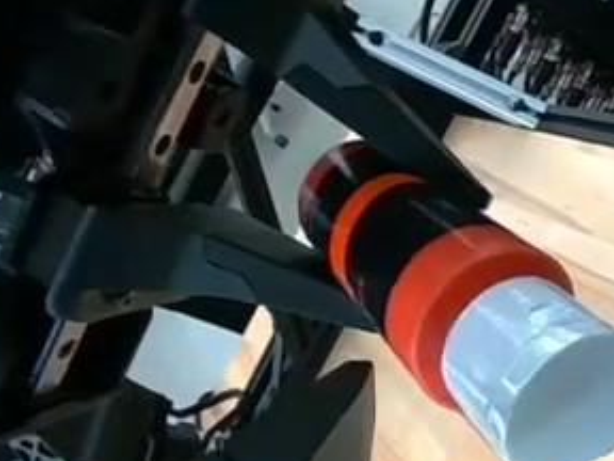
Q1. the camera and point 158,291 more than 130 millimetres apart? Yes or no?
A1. Yes

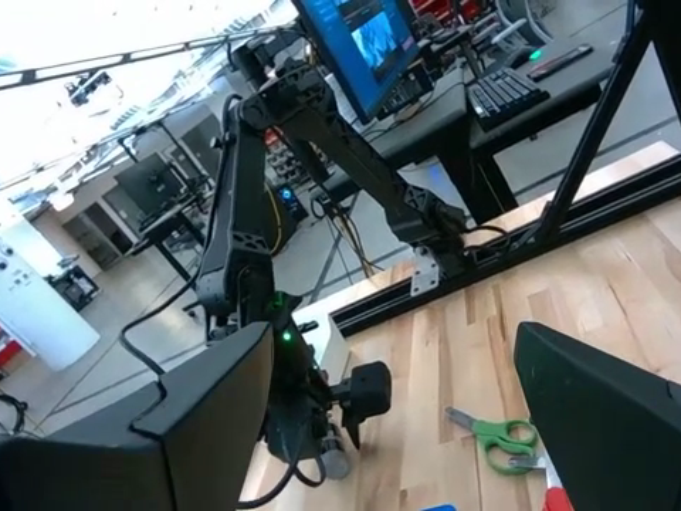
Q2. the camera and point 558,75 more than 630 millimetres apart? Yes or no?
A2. Yes

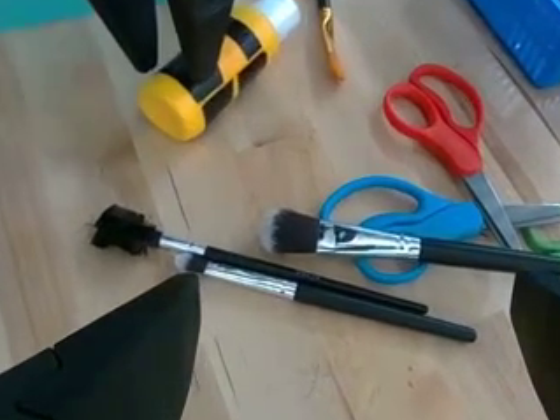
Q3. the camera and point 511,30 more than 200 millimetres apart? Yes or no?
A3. Yes

